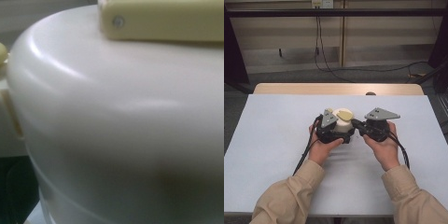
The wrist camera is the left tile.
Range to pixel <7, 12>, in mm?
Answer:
1183 millimeters
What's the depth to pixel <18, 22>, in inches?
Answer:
48.8 inches
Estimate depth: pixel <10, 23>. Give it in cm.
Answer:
121.9 centimeters
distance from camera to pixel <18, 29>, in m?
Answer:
1.258 meters
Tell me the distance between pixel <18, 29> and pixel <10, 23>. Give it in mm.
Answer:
53 millimeters
